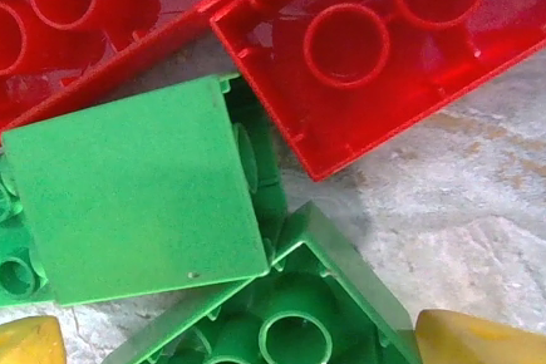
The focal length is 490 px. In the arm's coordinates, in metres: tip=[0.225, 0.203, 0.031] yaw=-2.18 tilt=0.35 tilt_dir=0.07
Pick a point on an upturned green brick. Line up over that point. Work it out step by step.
Upturned green brick: pixel (245, 353)
Where the gripper would land: (239, 338)
Offset right in the image ~ 0.001 m
Offset up in the image ~ -0.002 m
Image right, in the arm's axes = (cos(yaw), sin(yaw)) = (cos(-2.18), sin(-2.18)) = (-0.572, -0.820)
Image up, in the arm's axes = (-sin(yaw), cos(yaw)) = (0.820, -0.572)
Move = offset right * image right + offset up * image up = 0.001 * (-0.572, -0.820) + (-0.002) * (0.820, -0.572) = (-0.002, 0.000) m
Target = tip + move = (0.225, 0.203) + (-0.002, 0.000) = (0.223, 0.203) m
Distance to move = sqrt((-0.002)**2 + 0.000**2) = 0.002 m
Lined up before the move (within 0.02 m)? 0.002 < 0.02, so yes
